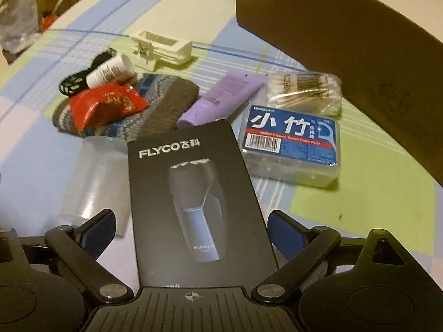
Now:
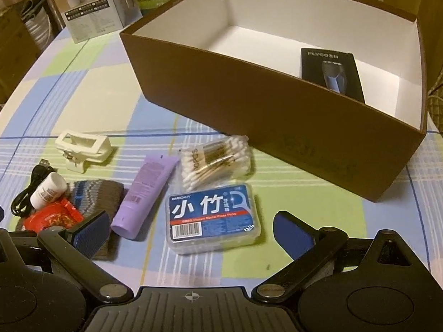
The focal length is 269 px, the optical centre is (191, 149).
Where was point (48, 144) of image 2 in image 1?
[118, 40]
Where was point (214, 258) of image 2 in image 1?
[286, 189]
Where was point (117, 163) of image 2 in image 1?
[193, 70]
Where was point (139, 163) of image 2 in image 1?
[219, 76]
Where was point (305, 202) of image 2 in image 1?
[384, 163]
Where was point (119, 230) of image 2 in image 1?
[187, 125]
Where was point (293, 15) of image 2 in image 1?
out of view
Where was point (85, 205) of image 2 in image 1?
[151, 96]
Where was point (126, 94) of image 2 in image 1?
[215, 15]
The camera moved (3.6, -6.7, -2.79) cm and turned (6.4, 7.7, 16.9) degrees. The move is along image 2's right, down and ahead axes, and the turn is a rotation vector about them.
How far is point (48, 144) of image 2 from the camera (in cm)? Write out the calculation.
In image 1: (118, 40)
Lens distortion: too large to triangulate
Estimated depth ≈ 38.8 cm
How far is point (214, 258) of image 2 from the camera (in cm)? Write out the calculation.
In image 1: (286, 189)
Lens distortion: too large to triangulate
Estimated depth ≈ 24.1 cm
